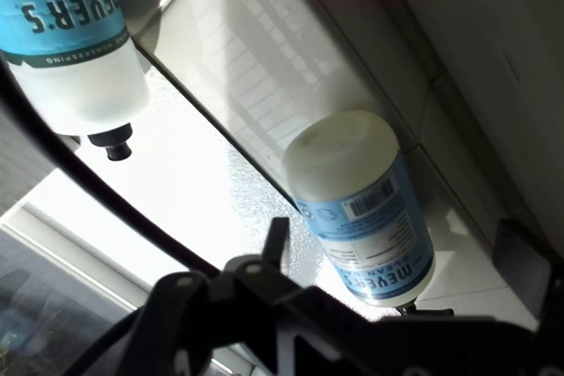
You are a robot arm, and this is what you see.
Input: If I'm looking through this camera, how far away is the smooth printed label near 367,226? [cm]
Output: Somewhere near 20 cm.
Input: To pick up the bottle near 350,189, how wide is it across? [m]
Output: Just about 0.06 m.
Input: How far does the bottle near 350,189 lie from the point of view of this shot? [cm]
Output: I'd say 19 cm.
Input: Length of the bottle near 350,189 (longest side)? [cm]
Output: Looks like 12 cm.
